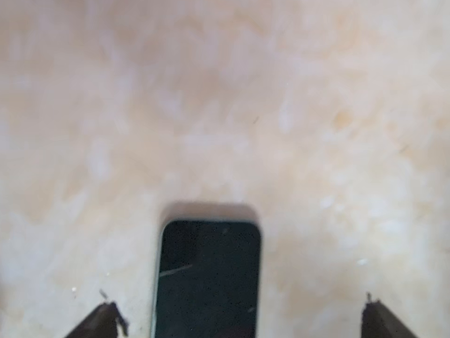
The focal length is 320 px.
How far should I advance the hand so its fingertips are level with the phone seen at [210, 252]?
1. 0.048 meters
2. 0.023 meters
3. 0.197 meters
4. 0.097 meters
4
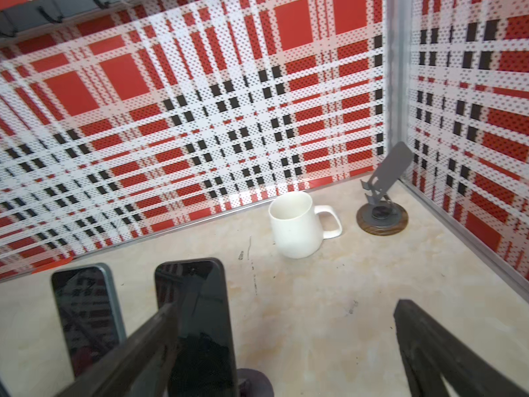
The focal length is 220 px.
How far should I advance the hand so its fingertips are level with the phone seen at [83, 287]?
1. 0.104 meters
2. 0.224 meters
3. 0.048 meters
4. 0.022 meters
1
